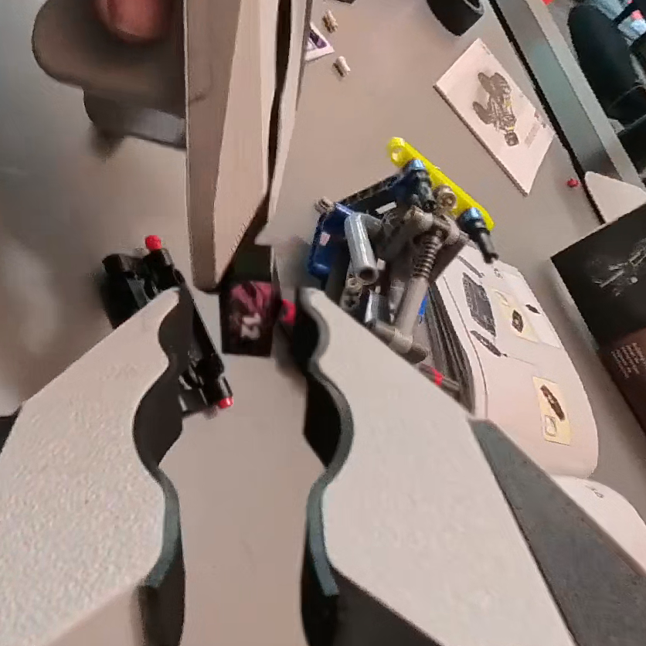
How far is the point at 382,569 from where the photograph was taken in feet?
0.235

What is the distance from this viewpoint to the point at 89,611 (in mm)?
62

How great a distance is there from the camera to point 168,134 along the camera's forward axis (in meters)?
0.170

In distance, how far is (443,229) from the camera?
0.236 metres

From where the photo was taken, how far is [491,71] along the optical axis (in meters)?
0.535

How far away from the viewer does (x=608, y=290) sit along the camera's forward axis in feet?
1.400

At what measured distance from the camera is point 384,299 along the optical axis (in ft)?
0.797

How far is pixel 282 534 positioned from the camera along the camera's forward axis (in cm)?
20.1

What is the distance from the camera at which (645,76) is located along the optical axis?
2.418m
